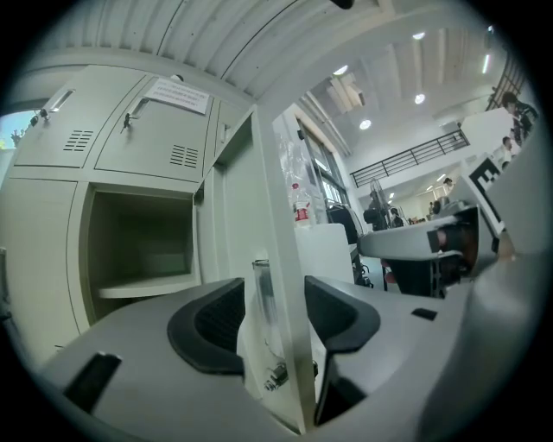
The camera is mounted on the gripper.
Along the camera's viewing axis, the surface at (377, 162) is 4.50 meters out.
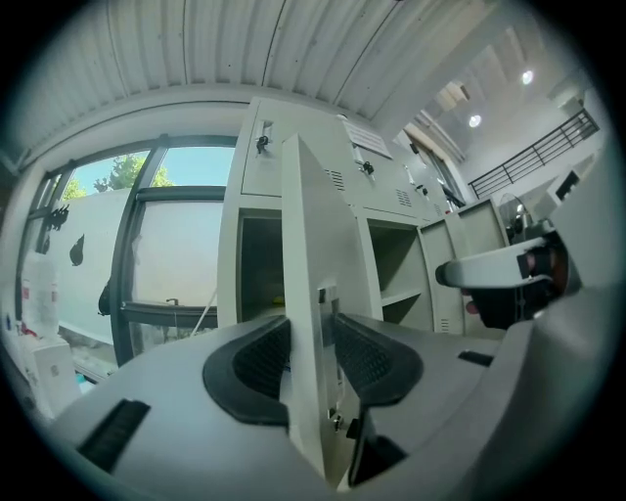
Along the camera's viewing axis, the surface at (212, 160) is 1.03 meters out.
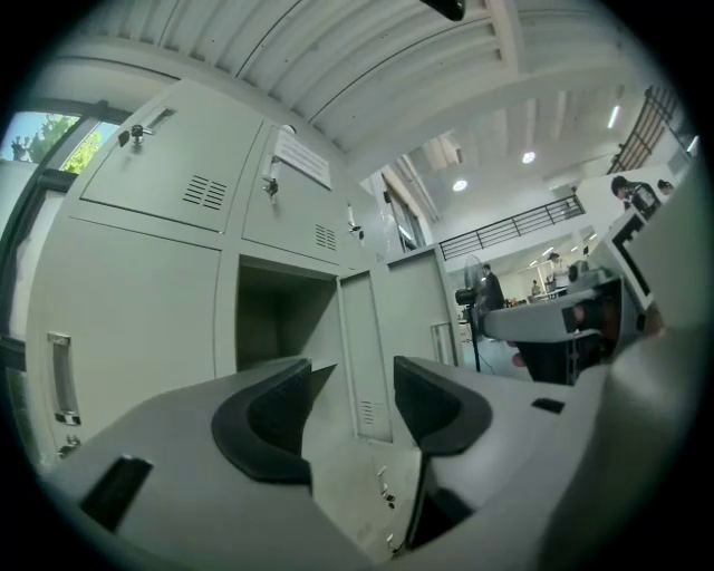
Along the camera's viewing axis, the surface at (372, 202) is 0.76 meters out.
